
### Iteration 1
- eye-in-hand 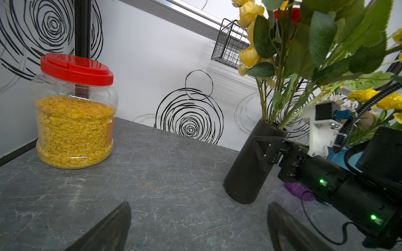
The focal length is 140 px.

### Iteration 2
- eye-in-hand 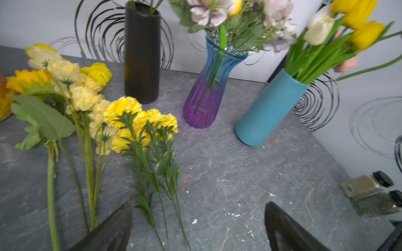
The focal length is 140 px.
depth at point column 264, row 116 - 38.0 cm
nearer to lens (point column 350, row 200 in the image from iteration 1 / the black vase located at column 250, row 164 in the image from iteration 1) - Point column 350, row 200 in the image from iteration 1
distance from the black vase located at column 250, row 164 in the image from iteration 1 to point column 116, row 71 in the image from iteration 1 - 56.7 cm
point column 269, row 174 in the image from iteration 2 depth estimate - 41.1 cm
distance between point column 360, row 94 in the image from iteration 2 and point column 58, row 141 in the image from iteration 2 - 95.0 cm
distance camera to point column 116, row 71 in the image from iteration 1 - 54.3 cm
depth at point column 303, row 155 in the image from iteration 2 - 51.9 cm
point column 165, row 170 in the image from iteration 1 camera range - 39.3 cm
